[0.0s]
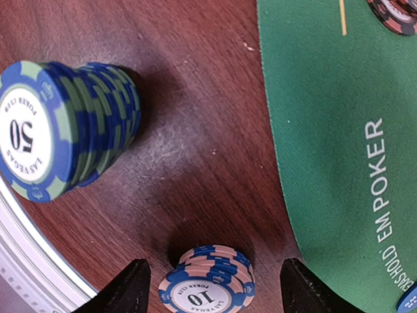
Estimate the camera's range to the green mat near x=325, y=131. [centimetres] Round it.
8
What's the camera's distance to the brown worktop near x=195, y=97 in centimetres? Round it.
8
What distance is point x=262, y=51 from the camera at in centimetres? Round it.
7
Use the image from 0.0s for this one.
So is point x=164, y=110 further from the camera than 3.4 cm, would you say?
Yes
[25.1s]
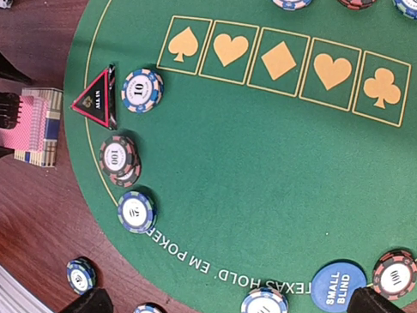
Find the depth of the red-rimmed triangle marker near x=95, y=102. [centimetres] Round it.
28
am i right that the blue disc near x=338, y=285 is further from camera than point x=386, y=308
Yes
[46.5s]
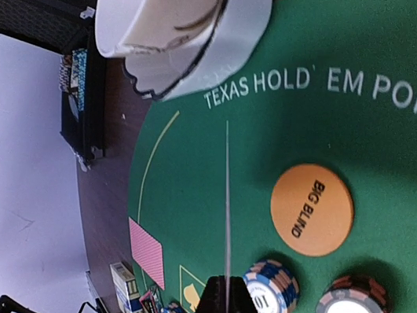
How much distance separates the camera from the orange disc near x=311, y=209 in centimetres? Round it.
13
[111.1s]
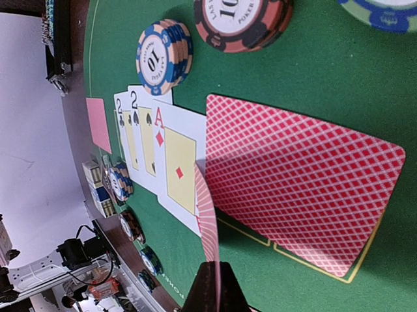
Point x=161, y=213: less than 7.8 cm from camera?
No
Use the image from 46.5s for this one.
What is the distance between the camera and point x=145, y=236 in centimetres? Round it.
30
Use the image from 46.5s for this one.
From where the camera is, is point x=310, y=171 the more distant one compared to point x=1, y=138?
No
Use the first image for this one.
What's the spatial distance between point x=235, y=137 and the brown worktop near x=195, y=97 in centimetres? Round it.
2
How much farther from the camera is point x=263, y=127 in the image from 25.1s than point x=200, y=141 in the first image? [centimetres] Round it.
15
